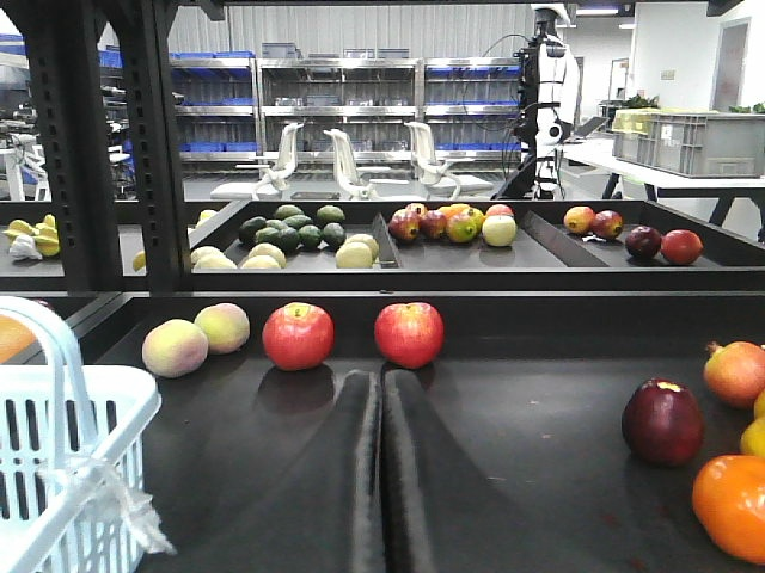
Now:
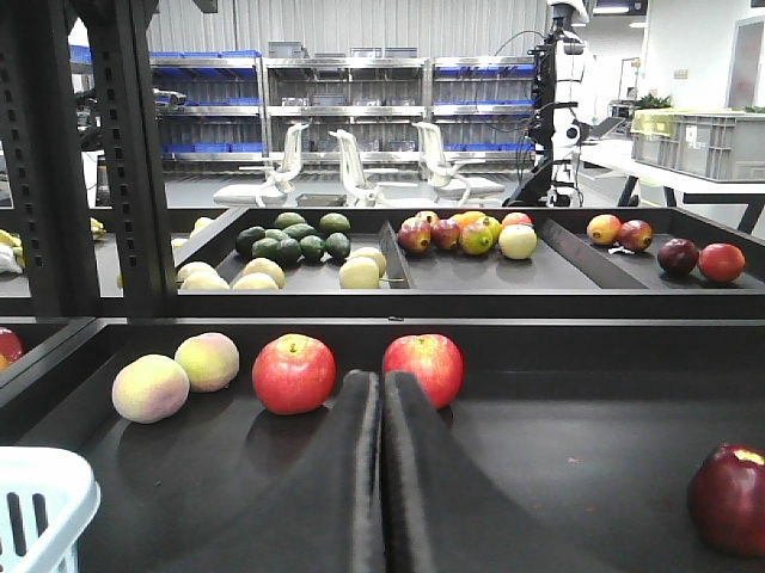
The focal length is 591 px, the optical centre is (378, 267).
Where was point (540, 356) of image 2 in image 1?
[513, 323]
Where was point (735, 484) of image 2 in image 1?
[656, 407]
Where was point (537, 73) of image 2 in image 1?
[521, 74]
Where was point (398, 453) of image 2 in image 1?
on the gripper
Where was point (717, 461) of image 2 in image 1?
[644, 390]
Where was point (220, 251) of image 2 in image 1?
[225, 239]
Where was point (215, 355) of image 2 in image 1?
[229, 321]
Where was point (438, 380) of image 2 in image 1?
[422, 339]
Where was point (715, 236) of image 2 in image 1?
[678, 225]
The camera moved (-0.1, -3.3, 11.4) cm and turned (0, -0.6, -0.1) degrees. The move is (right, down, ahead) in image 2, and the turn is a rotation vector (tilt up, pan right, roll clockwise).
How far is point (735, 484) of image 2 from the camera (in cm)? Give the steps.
Match in image 1: (656, 407)
Lens distortion: small
Without the rotation = (656, 407) rotated by (0, 0.6, 0.1) degrees = (663, 408)
Parallax in y = 408 - 484 = -76 px
Pixels from centre = 408 - 267 = 141 px
Depth = (focal length · move down - pixels from centre · move ahead) / parallax = (591 · (-3.3) - 141 · 11.4) / (-76) = (-1950.3 - 1607.4) / (-76) = -3557.7 / (-76) = 46.8 cm
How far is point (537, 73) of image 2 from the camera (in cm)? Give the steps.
Match in image 1: (521, 74)
Lens distortion: small
Without the rotation = (521, 74) rotated by (0, 0.6, 0.1) degrees = (528, 74)
Parallax in x = 528 - 537 = -9 px, too small to triangulate
Depth ≈ 234.6 cm
